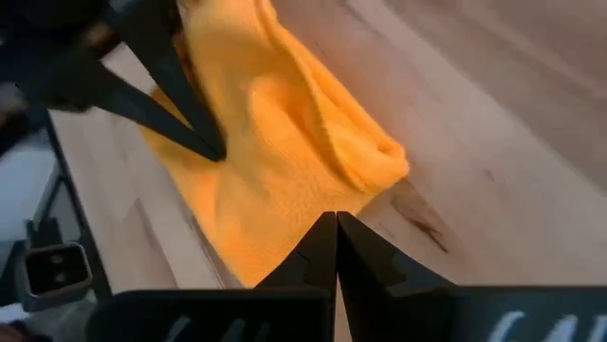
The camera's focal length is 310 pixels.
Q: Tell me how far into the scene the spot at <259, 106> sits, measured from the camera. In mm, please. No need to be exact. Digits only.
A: 132
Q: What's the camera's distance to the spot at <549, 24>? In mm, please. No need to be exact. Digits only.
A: 104
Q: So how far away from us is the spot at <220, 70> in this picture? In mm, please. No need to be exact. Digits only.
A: 132
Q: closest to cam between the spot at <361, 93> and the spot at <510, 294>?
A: spot at <510, 294>
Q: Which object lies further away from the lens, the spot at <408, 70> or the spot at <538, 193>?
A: spot at <408, 70>
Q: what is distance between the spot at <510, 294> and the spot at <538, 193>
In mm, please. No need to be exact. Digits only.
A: 91
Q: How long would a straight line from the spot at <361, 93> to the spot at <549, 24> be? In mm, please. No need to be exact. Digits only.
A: 71
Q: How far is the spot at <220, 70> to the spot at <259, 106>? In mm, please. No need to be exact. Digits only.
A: 23
